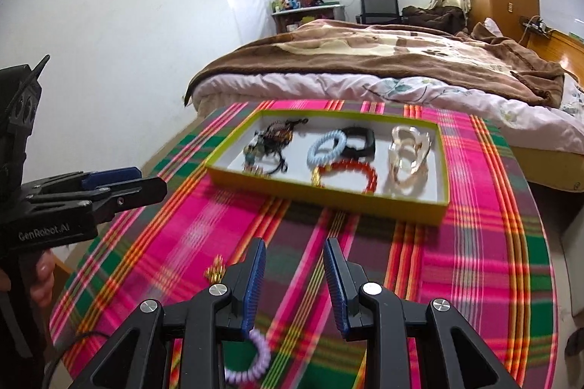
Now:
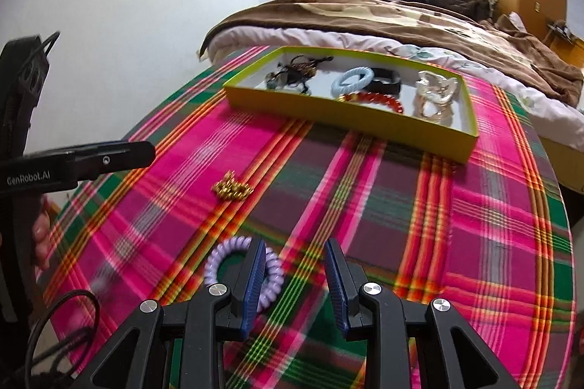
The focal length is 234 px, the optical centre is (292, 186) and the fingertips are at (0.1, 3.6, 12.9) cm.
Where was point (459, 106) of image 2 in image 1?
[435, 157]
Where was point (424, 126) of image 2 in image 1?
[395, 203]
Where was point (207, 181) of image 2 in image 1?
[199, 267]
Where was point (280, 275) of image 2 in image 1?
[267, 352]
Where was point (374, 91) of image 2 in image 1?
[348, 156]
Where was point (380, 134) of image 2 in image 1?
[353, 209]
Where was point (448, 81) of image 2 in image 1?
[421, 137]
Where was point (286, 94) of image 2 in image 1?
[262, 178]
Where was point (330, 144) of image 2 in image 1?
[307, 223]
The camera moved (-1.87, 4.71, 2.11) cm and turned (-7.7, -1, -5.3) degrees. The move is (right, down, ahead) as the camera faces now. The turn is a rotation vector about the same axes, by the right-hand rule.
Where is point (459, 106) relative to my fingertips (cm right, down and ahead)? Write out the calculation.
Match in image 1: (435, 157)
Lens distortion: too large to triangulate
Depth ≈ 22.7 cm
Right of the camera ≈ 21.1 cm
Down from the camera ≈ -10.1 cm
Offset = (right, down, depth) - fingertips = (21.1, -10.1, 22.7) - (0.1, 3.6, 12.9) = (21.0, -13.7, 9.8) cm
Between the fingers? no
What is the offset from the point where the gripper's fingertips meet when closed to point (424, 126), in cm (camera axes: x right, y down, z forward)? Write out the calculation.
Match in image 1: (395, 203)
Lens distortion: too large to triangulate
Depth ≈ 17.1 cm
Right of the camera ≈ 11.2 cm
Down from the camera ≈ -5.1 cm
Offset = (right, down, depth) - fingertips = (11.2, -5.1, 17.1) - (0.1, 3.6, 12.9) = (11.1, -8.7, 4.2) cm
Between the fingers? no
